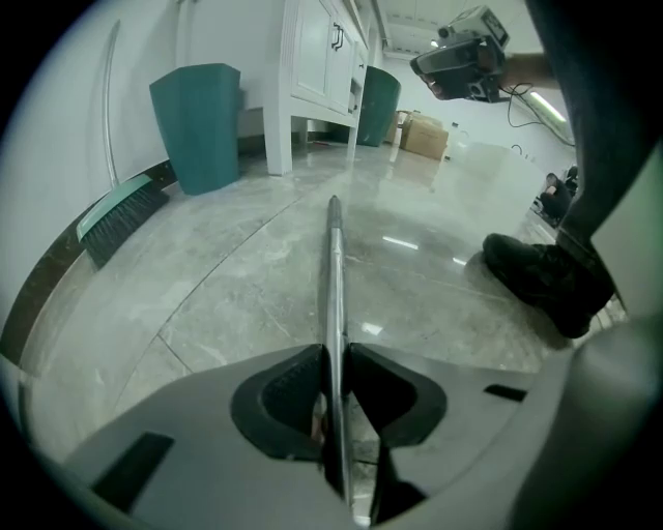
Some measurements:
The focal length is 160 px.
> Please tell me the depth of the surface at (441,319) as seen from the camera.
125 mm
> Range to the handle at (335,260)?
154 mm
> Distance of the surface at (305,339) from the lens?
108 mm
